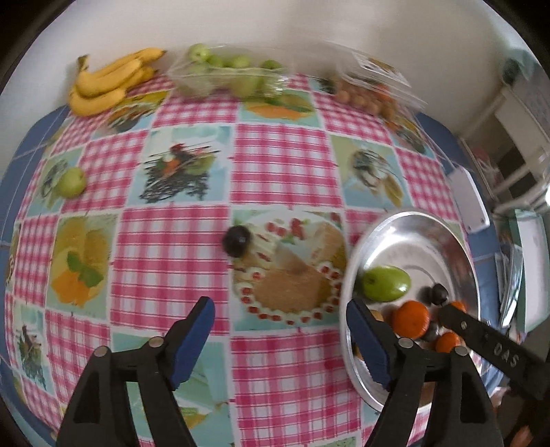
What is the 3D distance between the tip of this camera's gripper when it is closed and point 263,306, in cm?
5.4

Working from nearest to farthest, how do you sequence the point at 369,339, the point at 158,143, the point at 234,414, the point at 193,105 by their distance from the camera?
the point at 369,339 < the point at 234,414 < the point at 158,143 < the point at 193,105

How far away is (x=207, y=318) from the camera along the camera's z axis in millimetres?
100

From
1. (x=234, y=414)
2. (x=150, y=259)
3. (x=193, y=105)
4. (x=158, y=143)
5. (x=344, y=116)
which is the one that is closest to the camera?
(x=234, y=414)

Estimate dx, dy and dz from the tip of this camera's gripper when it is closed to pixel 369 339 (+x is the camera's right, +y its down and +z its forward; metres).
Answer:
(0.041, 0.009, -0.049)

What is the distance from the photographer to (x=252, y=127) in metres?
0.243

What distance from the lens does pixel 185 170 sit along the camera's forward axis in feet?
0.689

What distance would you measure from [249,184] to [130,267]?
14.9cm

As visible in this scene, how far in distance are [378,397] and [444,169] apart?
404mm

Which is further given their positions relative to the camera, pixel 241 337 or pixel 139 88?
pixel 139 88

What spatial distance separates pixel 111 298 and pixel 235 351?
0.132m

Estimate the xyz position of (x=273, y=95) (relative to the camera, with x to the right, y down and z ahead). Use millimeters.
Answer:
(-7, -214, 255)

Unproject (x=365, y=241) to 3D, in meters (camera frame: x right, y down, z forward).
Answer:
(0.078, 0.000, 0.178)

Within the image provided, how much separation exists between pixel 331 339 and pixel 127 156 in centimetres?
31.6

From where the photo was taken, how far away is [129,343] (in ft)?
0.467

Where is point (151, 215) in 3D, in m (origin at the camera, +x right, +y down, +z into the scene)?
(-0.130, -0.027, 0.187)

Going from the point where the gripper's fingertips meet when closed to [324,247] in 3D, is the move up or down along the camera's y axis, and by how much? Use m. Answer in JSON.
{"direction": "up", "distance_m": 0.029}

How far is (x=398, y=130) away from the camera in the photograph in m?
0.309

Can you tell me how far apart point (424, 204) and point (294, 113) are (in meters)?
0.233

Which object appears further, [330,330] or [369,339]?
[330,330]

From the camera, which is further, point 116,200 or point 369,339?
point 116,200

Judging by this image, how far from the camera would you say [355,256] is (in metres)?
0.172

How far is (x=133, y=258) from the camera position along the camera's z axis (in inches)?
6.70

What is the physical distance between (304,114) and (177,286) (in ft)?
0.907

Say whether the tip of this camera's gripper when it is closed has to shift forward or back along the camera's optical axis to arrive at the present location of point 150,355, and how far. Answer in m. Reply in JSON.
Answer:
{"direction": "back", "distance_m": 0.069}

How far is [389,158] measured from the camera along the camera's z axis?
270 millimetres

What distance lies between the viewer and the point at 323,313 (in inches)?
7.26
